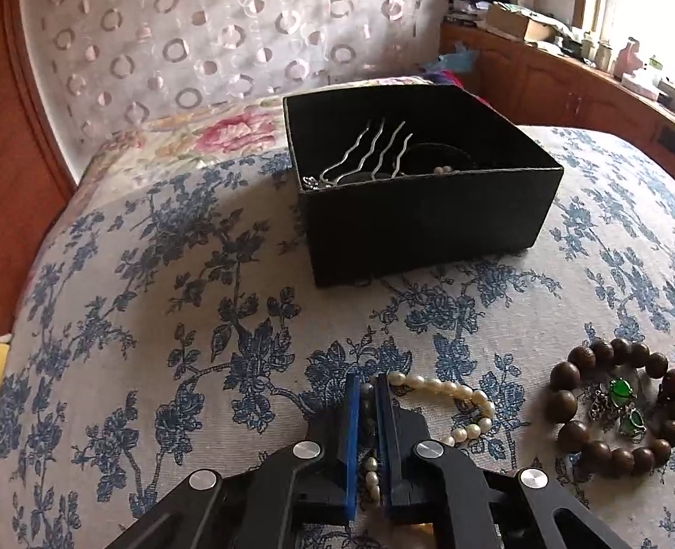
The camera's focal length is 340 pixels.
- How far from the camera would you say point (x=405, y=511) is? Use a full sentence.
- Relative to the camera, point (x=405, y=511) sits at a depth of 60 millimeters.
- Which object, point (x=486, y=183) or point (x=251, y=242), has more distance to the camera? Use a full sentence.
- In this photo, of point (x=486, y=183) and point (x=251, y=242), the more distant one is point (x=251, y=242).
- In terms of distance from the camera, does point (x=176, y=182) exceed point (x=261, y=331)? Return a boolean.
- true
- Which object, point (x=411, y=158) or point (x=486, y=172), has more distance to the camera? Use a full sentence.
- Of point (x=411, y=158) and point (x=486, y=172), the more remote from the camera is point (x=411, y=158).
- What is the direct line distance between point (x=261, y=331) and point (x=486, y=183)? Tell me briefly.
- Straight-line distance, point (x=261, y=331) to point (x=486, y=183): 120 millimeters.
